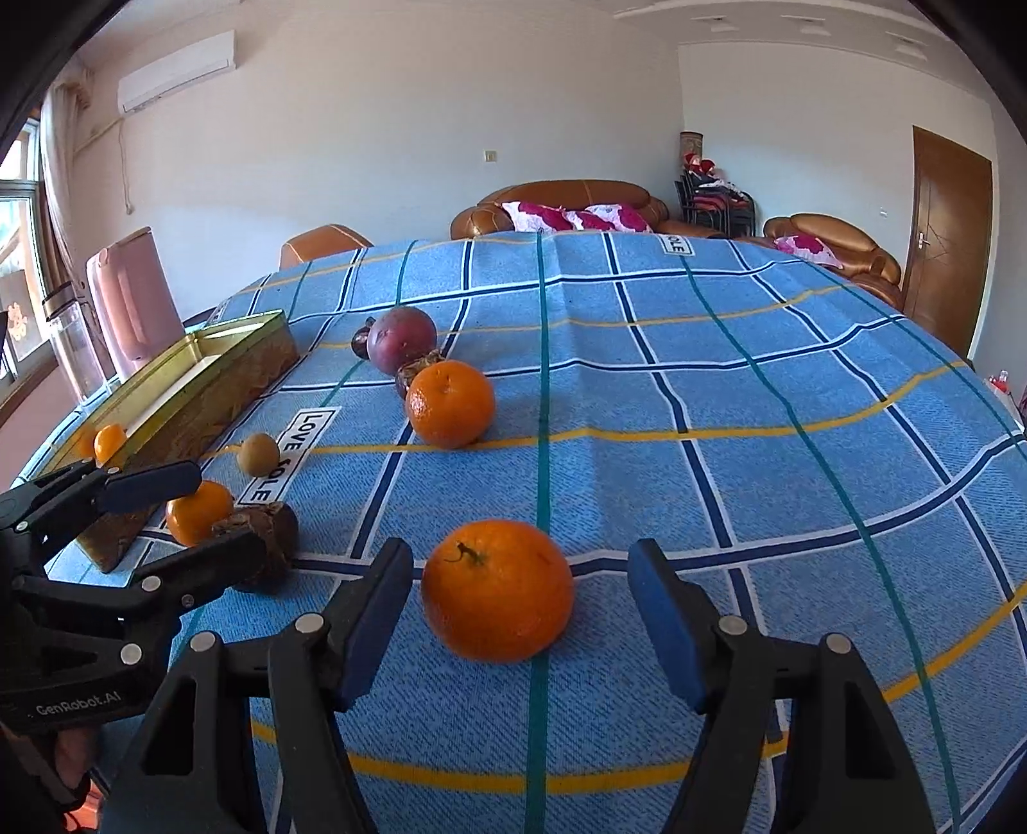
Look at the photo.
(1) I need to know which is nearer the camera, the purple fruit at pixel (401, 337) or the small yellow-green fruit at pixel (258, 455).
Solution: The small yellow-green fruit.
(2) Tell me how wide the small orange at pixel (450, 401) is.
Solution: About 1.8in.
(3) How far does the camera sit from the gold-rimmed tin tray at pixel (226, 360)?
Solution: About 9.7in.
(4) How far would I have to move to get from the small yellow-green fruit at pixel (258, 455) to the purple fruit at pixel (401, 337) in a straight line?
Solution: About 4.8in.
